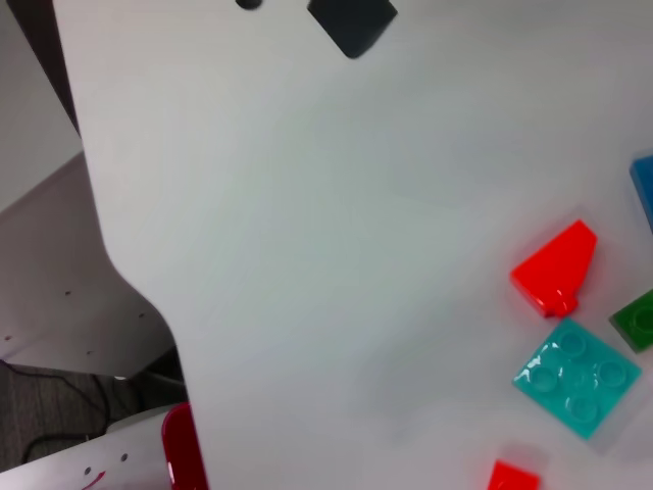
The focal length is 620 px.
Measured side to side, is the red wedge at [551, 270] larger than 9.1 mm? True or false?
True

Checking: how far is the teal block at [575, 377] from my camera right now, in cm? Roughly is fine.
Close to 21 cm.

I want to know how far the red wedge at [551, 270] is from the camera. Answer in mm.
I'd say 218 mm.

